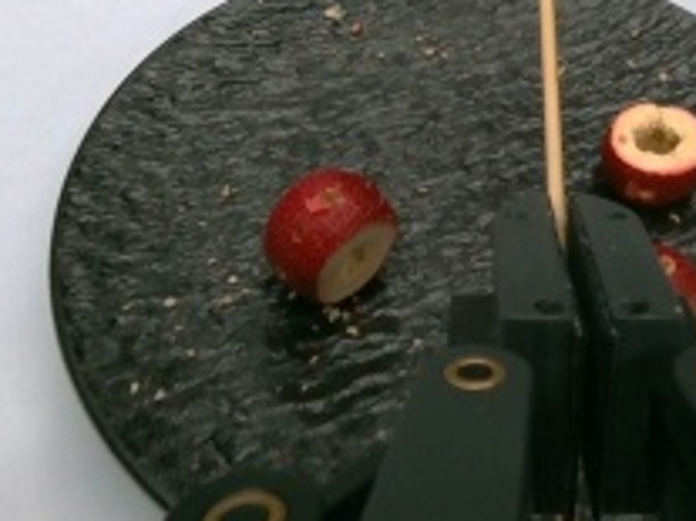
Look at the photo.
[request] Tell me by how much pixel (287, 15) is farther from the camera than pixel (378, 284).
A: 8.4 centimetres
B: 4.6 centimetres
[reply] B: 4.6 centimetres
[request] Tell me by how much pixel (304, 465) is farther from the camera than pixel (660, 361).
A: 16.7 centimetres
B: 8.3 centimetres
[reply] B: 8.3 centimetres
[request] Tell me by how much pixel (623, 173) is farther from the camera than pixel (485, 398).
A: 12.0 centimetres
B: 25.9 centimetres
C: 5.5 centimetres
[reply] A: 12.0 centimetres
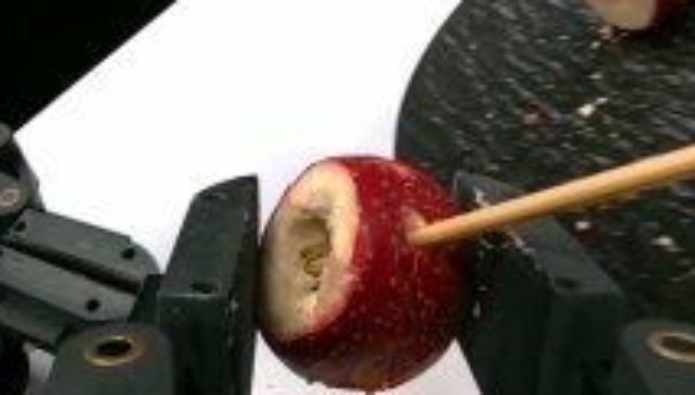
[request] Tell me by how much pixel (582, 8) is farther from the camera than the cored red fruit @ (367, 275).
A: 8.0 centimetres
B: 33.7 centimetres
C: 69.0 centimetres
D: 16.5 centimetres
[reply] D: 16.5 centimetres
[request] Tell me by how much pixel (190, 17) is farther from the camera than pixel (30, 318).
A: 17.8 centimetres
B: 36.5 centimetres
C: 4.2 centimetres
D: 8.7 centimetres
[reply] B: 36.5 centimetres
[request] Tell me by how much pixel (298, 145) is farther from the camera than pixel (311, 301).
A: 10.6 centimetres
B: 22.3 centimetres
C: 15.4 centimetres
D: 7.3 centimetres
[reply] B: 22.3 centimetres
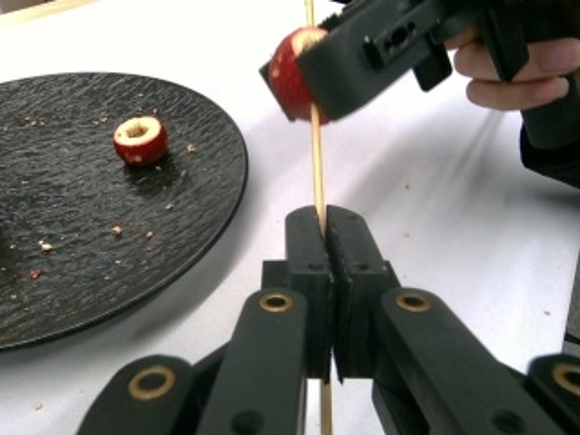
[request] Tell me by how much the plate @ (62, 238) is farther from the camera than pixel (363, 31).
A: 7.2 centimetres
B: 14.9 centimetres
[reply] A: 7.2 centimetres
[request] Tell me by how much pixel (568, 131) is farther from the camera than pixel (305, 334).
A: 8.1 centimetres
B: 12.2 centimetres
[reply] B: 12.2 centimetres
